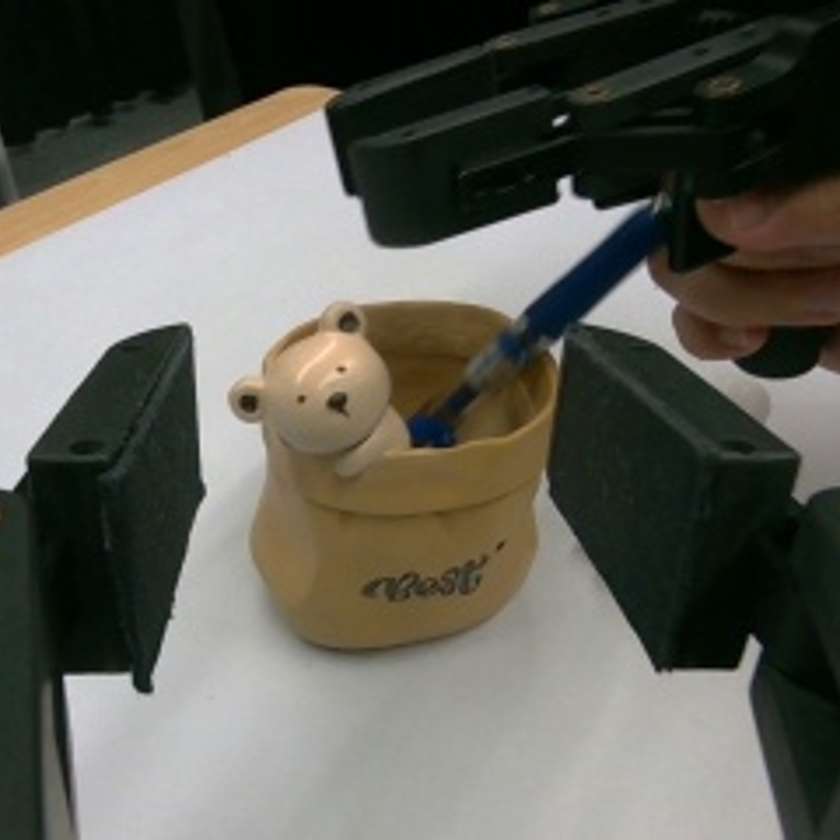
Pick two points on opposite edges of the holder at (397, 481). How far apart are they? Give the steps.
Physical size: about 9.9 cm
Edges: (393, 302), (393, 645)
Apparent size = 645 - 302 = 343 px
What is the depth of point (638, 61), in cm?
18.5
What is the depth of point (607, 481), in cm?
9.8
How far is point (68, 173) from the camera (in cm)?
212.6
